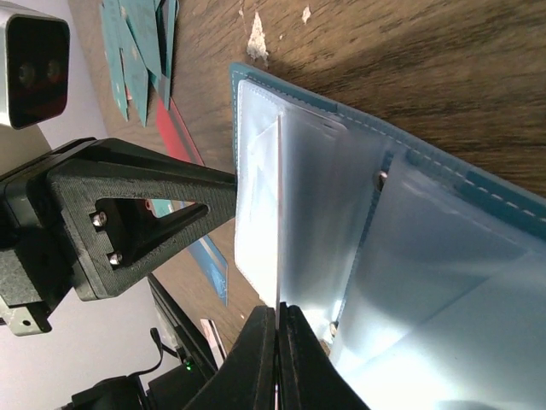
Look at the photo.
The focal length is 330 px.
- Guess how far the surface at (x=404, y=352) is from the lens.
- 86 mm
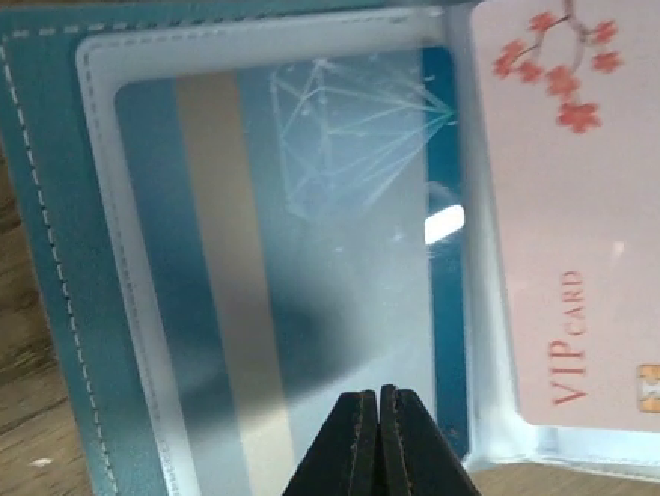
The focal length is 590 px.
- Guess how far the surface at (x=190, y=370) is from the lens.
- 103 mm
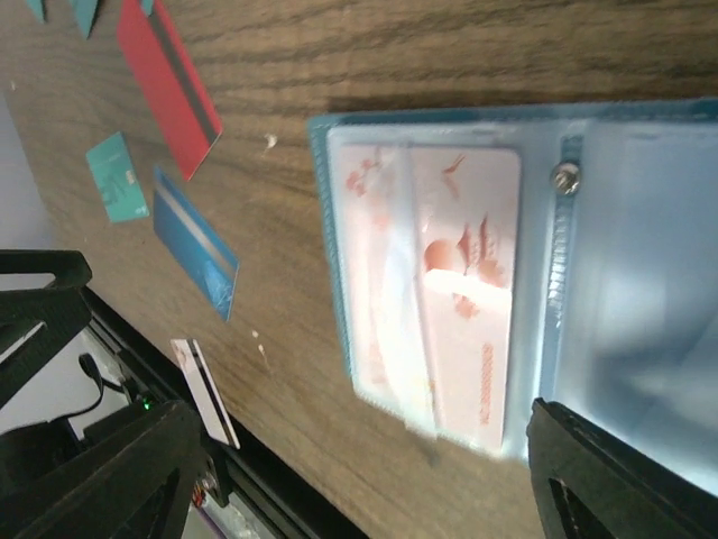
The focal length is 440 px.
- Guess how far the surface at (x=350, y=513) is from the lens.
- 233 mm
